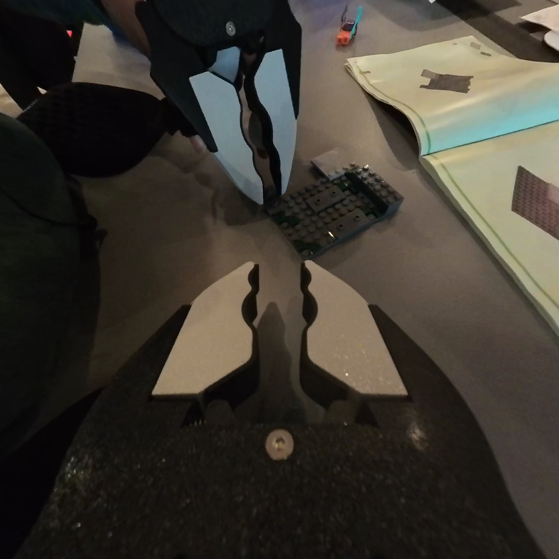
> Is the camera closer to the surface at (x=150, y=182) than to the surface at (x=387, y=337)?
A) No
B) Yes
A) No
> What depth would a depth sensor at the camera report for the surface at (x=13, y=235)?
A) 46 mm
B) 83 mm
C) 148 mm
C) 148 mm
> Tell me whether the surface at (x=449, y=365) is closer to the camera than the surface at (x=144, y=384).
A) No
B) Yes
A) No
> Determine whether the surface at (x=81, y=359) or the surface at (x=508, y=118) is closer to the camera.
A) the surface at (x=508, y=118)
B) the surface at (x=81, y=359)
B) the surface at (x=81, y=359)
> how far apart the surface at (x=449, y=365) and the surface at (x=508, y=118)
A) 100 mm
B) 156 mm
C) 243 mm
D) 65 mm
C) 243 mm
